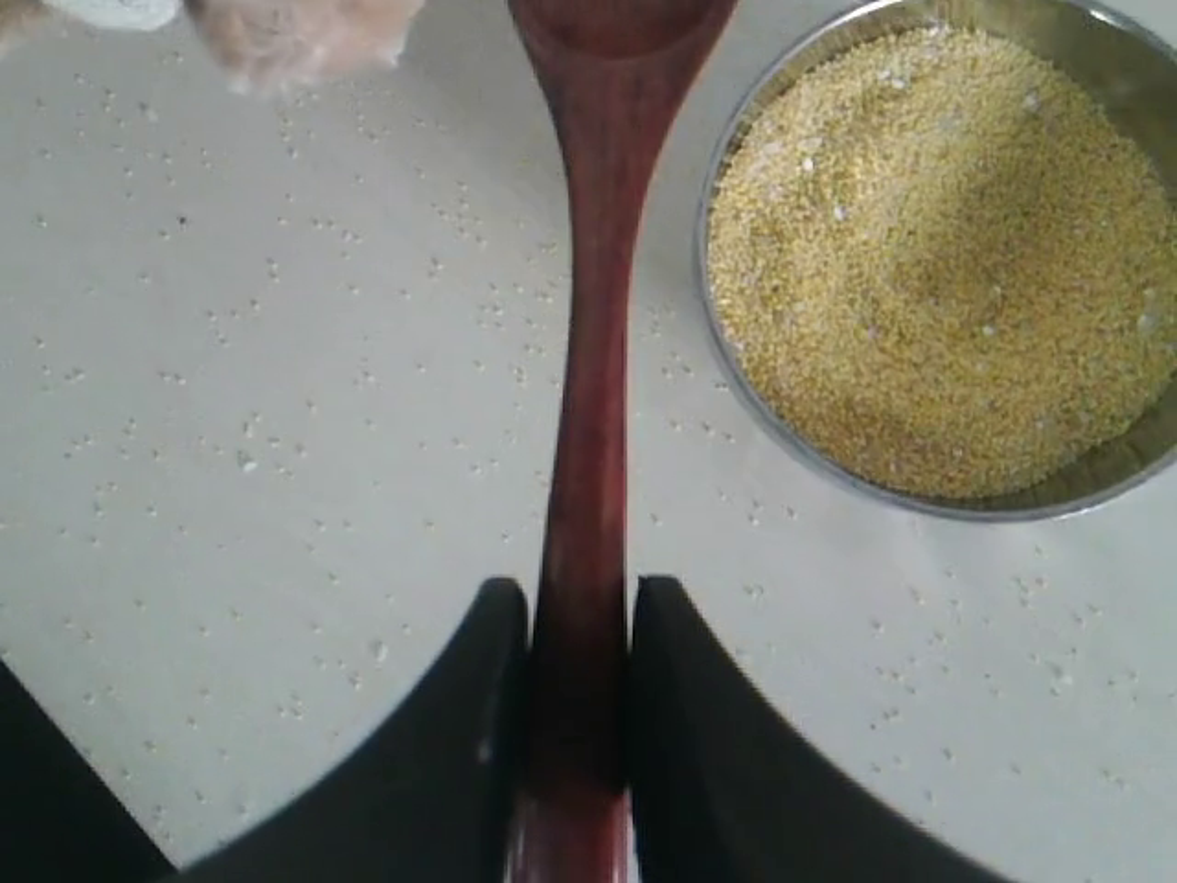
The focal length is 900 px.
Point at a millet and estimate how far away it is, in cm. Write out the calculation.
Position in the image: (938, 276)
Endpoints: (829, 62), (1062, 467)
Size in the image = sqrt((1062 - 829)**2 + (467 - 62)**2) = 467 px
True size ~ 12.3 cm
Depth = focal length * true size / size in the image = 900 * 12.3 / 467 = 23.7 cm
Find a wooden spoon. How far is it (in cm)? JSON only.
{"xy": [593, 332], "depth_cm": 11.3}
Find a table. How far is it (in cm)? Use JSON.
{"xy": [241, 462], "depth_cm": 29.4}
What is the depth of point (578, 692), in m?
0.099
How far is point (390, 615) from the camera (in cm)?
28.6
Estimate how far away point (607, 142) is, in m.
0.124
